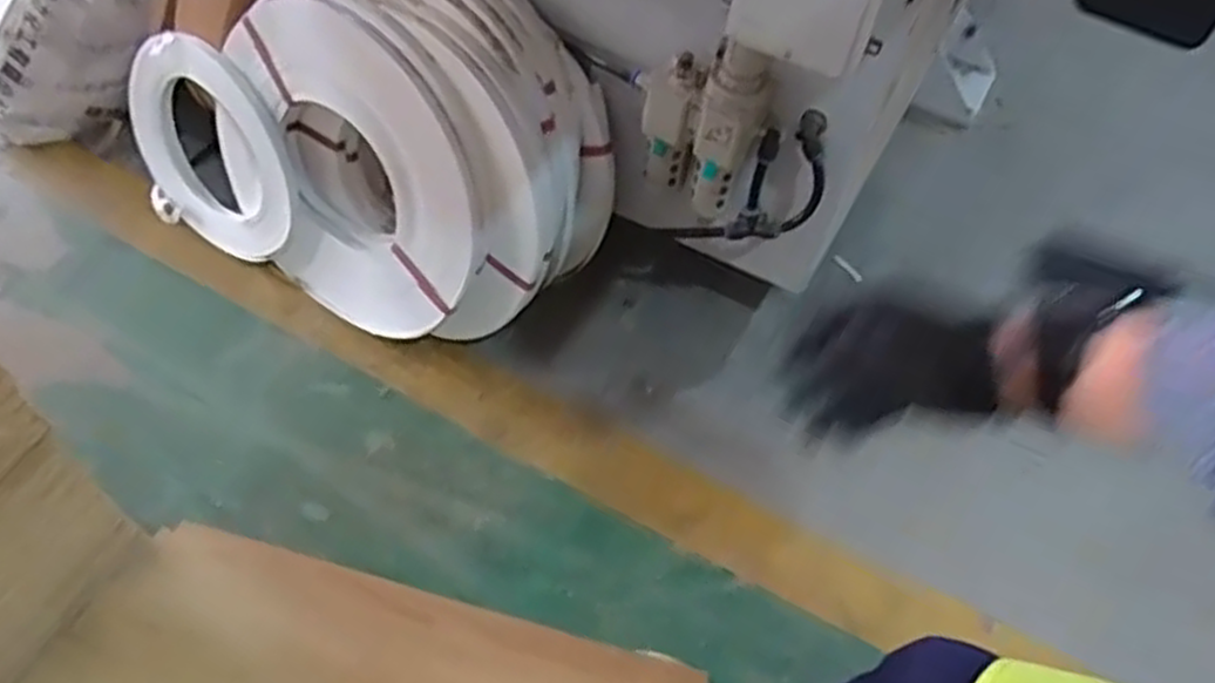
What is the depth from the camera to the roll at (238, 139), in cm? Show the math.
Edges: (177, 33), (244, 262)
Physical size across the line of sight: about 32.1 cm
Apparent size = sqrt((244 - 177)^2 + (262 - 33)^2) = 239 px
Focal length: about 890 px
Distance = focal length * physical size / apparent size = 890 * 32.1 / 239 = 119.5 cm
